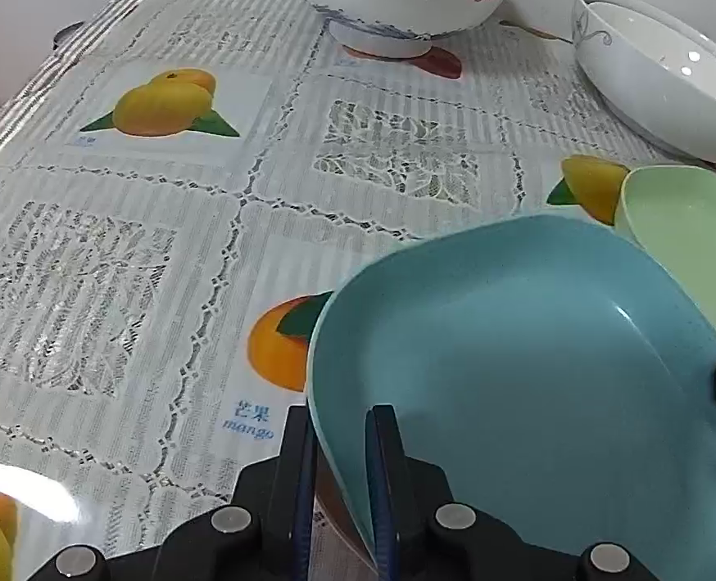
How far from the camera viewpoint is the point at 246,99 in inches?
10.23

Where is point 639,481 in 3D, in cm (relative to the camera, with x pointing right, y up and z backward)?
(9.3, -6.2, -13.8)

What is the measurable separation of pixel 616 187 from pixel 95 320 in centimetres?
26.8

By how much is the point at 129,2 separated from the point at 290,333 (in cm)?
32.7

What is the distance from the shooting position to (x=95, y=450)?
14.3 centimetres

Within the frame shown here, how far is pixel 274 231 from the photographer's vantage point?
207mm

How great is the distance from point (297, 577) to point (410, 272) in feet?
0.331

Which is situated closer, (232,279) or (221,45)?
(232,279)

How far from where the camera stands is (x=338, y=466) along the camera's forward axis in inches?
4.39

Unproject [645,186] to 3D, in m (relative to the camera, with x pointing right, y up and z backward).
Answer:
(0.158, 0.057, -0.240)

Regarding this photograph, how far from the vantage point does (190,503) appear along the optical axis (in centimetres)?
14.0

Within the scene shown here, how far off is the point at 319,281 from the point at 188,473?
0.289ft

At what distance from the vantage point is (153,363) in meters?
0.165

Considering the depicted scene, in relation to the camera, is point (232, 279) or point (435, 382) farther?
point (232, 279)

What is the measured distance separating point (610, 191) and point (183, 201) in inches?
8.77

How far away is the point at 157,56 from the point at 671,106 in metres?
0.329

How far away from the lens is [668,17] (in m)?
0.353

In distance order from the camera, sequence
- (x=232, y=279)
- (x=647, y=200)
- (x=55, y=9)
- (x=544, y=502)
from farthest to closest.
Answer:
(x=55, y=9) → (x=647, y=200) → (x=232, y=279) → (x=544, y=502)

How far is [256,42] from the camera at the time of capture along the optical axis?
30.0 cm

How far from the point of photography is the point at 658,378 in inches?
6.14

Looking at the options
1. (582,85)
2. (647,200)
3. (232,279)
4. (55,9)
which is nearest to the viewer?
(232,279)

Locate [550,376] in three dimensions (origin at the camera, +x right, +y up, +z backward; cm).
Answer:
(6.3, -2.8, -15.5)

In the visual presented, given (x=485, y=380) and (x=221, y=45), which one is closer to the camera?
(x=485, y=380)
